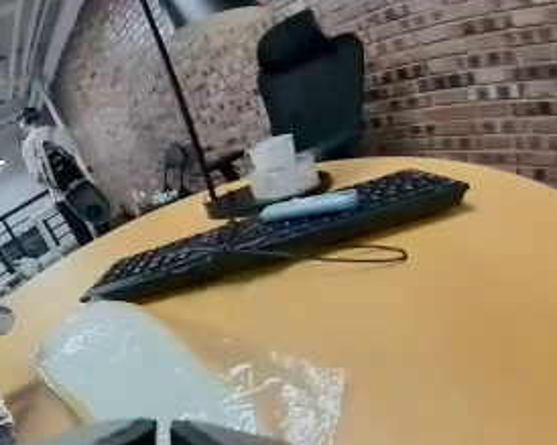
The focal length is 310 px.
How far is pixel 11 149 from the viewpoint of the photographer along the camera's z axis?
10.894 ft

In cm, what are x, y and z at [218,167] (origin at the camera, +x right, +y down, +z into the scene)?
(-24.5, -23.8, 131.0)

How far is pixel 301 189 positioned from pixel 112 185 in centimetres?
422.9

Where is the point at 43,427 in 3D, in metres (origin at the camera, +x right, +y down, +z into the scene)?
(-0.177, 0.167, 0.162)

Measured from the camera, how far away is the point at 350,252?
1.025ft

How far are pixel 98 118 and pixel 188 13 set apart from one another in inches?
142.21

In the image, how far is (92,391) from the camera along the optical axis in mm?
163

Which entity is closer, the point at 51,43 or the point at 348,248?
the point at 348,248

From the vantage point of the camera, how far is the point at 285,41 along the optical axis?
1201 mm

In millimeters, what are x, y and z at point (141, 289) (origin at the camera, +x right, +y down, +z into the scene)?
(-149, 74, 311)

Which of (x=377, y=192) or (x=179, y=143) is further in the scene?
(x=179, y=143)

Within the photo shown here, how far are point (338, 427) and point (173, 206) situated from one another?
26.09 inches

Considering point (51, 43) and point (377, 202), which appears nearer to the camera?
point (377, 202)

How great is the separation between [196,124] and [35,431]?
2386mm

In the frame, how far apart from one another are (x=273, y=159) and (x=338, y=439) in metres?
0.407

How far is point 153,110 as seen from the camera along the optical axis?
253.8 centimetres

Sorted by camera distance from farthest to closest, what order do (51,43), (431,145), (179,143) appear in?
(51,43) > (179,143) > (431,145)

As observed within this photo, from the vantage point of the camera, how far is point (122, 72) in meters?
2.503

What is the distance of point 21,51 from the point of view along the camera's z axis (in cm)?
265.9

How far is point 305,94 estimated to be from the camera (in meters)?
1.264

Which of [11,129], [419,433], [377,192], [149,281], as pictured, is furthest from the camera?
[11,129]

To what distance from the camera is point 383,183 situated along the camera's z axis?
1.257ft

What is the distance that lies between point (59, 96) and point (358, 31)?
4.284 meters
